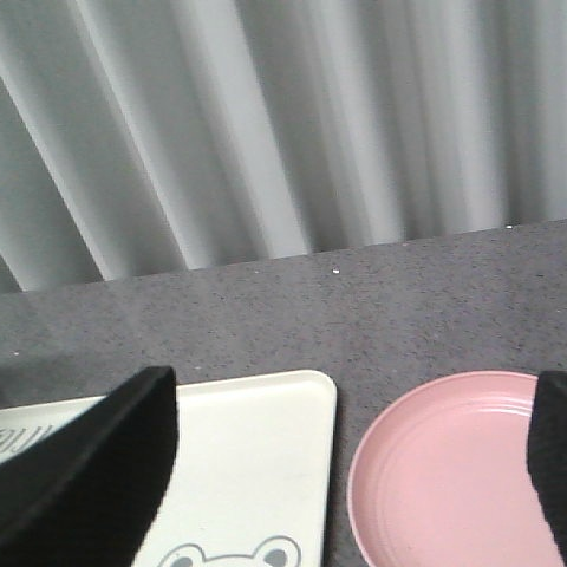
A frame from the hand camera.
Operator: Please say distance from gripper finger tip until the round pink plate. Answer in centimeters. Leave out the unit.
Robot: 32.6
